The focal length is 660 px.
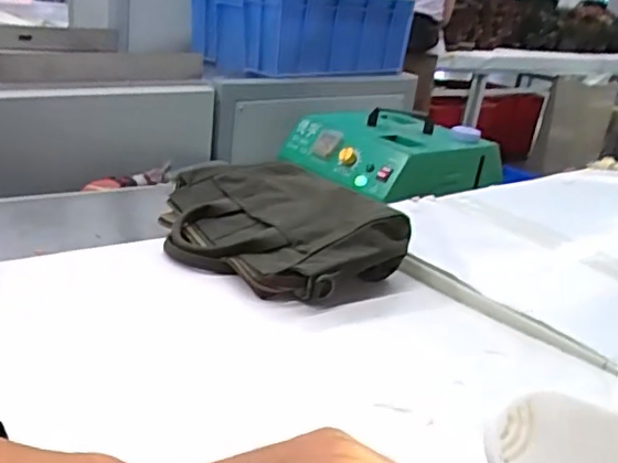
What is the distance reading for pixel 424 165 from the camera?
1262 millimetres

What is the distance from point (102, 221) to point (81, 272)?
0.580 ft

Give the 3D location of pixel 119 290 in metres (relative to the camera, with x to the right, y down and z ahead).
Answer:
(-0.196, 0.061, 0.680)

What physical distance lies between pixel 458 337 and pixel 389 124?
82.9cm

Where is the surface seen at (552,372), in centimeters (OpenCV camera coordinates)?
(23.2, 13.5, 64.5)

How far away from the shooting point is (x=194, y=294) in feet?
2.286

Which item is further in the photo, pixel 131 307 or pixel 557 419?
pixel 131 307

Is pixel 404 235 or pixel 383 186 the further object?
pixel 383 186

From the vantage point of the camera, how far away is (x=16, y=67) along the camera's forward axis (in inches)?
46.77

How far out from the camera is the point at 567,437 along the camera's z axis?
125mm

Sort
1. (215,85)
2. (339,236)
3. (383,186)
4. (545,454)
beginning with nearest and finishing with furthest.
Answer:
(545,454), (339,236), (383,186), (215,85)

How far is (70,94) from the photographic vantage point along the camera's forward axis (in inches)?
46.24

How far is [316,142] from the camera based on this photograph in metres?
1.337

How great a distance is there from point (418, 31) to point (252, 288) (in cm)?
217.2

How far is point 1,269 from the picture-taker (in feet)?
2.169

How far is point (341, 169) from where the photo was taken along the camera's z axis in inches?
49.25

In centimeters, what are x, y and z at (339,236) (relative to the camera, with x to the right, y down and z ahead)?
(3.4, 0.6, 74.8)

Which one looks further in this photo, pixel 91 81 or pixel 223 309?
pixel 91 81

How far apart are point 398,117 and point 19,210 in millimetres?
850

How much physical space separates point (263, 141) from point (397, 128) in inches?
12.27

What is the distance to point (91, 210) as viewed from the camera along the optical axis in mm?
894

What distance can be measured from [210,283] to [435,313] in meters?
0.243

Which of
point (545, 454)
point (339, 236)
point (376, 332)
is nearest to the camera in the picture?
point (545, 454)
